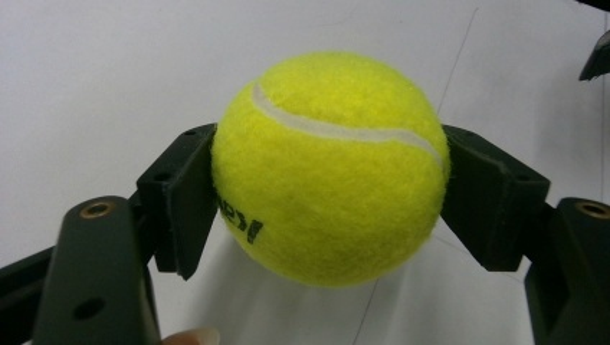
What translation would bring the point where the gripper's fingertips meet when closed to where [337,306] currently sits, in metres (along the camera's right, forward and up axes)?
(0.003, 0.008, -0.050)

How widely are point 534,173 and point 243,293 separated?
10.0 centimetres

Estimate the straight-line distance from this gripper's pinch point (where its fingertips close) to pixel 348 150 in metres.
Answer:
0.040

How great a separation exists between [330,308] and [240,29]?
16.1 cm

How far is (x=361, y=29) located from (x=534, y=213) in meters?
0.164

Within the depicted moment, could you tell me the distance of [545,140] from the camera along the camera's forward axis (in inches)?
6.96

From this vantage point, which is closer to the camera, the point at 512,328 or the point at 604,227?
the point at 604,227

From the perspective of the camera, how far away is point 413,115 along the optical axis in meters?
0.080

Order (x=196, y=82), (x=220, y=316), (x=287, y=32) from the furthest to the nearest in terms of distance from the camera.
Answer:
(x=287, y=32)
(x=196, y=82)
(x=220, y=316)

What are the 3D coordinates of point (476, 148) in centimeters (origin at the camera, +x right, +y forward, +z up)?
(4.9, 8.9, 0.7)

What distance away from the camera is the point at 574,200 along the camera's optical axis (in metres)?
0.071

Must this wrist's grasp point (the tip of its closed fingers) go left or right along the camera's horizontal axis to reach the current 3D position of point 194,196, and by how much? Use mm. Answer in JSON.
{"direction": "left", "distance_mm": 40}

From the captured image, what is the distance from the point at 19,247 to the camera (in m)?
0.115

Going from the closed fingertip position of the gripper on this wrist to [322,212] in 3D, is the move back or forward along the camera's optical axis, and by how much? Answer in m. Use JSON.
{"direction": "back", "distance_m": 0.038}

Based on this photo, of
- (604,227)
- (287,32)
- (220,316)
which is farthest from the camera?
(287,32)

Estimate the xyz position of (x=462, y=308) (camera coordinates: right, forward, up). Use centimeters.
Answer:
(6.4, 12.6, -5.5)

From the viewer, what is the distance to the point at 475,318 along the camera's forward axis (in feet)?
0.408

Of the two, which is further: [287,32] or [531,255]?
[287,32]

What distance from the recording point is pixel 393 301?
12.3cm

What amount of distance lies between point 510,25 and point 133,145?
0.261 metres

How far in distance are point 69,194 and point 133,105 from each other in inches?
1.95

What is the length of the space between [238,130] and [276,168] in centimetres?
1.6

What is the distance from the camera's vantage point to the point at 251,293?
0.118 m

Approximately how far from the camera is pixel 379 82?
0.080m

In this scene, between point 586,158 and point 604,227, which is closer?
point 604,227

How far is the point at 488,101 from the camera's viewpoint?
185 millimetres

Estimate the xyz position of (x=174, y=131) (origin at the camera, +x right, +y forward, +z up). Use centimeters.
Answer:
(-6.1, 14.7, 1.9)
